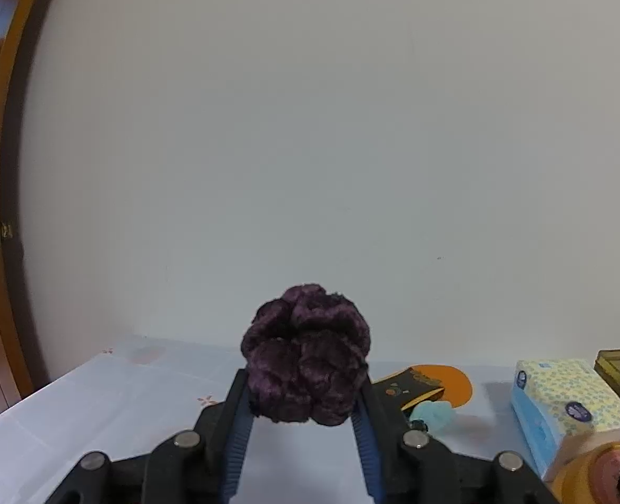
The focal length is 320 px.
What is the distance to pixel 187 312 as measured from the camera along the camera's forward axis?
43.4 cm

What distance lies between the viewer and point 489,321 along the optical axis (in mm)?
346

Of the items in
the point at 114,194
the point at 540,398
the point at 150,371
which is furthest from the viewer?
the point at 114,194

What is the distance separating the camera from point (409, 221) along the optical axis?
0.353 metres

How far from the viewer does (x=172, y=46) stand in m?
0.382

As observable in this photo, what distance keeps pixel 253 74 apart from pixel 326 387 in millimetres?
395

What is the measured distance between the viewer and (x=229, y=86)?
0.374 m

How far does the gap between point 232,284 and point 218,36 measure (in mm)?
354

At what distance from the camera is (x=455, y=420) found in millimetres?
250

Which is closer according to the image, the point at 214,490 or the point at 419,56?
the point at 214,490

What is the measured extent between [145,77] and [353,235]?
39.6 cm

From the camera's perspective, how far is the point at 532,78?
283 millimetres

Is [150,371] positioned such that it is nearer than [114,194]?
Yes

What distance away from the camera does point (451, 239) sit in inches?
13.57

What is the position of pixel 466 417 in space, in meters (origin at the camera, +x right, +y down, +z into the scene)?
(0.154, 0.154, 0.253)

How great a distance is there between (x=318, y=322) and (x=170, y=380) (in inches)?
12.00

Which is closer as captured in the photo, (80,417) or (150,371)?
(80,417)

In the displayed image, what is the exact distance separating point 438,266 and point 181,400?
32.0 centimetres

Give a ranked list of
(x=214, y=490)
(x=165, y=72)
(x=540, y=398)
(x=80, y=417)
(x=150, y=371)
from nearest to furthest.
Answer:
1. (x=214, y=490)
2. (x=540, y=398)
3. (x=80, y=417)
4. (x=150, y=371)
5. (x=165, y=72)

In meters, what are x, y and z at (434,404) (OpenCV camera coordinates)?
(0.115, 0.135, 0.253)

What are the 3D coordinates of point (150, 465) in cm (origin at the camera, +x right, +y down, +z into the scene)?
(-3.7, 4.8, 5.6)

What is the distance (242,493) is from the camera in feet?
0.570

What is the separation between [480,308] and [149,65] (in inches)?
22.77
